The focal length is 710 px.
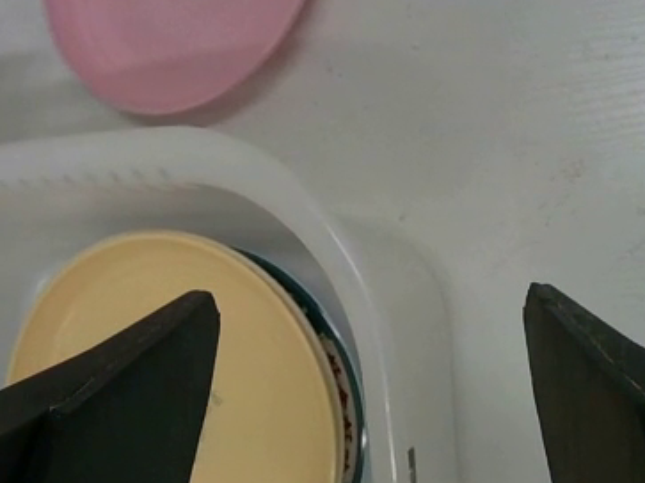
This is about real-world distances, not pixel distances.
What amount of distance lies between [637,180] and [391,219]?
12.6cm

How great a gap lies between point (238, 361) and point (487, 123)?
0.173 meters

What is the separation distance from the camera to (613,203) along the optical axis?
12.64 inches

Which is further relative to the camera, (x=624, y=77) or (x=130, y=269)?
(x=130, y=269)

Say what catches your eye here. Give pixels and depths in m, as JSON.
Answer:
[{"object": "yellow plate", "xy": [258, 448], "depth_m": 0.357}]

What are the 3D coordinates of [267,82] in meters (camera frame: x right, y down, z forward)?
(-0.031, -0.092, 0.409)

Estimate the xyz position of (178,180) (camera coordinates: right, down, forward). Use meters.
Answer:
(-0.051, -0.022, 0.259)

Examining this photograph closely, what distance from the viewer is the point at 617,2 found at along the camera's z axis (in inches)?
12.56

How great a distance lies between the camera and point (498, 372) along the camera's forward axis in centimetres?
34.8

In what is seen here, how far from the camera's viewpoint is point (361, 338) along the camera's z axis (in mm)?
226

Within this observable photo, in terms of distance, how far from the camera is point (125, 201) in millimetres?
310

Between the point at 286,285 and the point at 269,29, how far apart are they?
15.6 cm

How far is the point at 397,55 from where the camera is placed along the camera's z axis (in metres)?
0.372

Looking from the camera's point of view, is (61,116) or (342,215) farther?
(61,116)

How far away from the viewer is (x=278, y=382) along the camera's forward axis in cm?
34.2

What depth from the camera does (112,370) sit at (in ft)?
0.334

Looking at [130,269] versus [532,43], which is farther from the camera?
[130,269]
